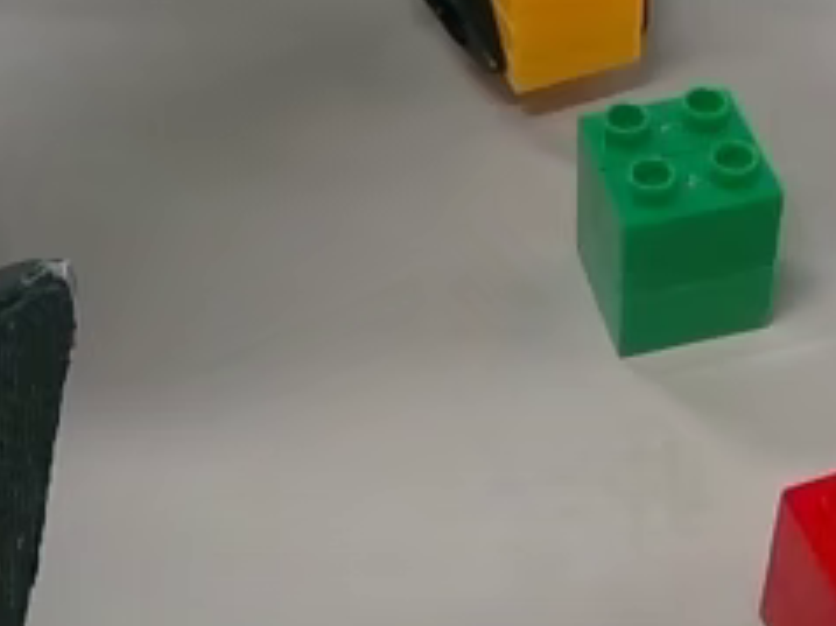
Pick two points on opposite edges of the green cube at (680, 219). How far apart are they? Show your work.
True span ≈ 4.6 cm
Endpoints: (656, 104), (706, 336)
Span in pixels = √((706 - 656)² + (336 - 104)²) = 237 px
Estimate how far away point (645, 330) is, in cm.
26.3
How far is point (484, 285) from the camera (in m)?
0.283
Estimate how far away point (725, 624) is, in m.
0.226
